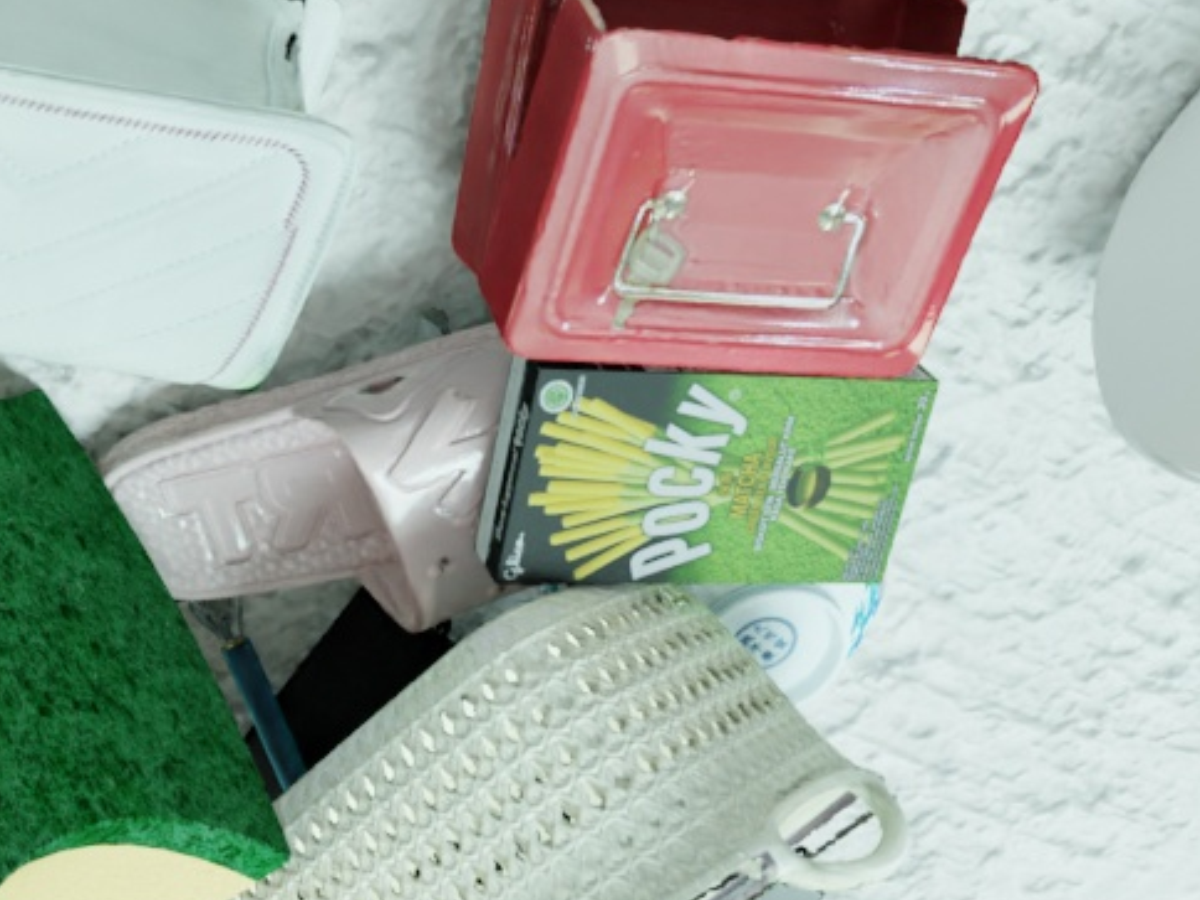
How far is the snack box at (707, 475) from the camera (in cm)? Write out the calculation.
Endpoints: (490, 472), (912, 481)
Actual size ≈ 14.5 cm
Size in the image = √((912 - 490)² + (481 - 472)²) = 422 px
Focal length ≈ 2280 px
Depth = focal length × actual size / size in the image = 2280 × 14.5 / 422 = 78.3 cm
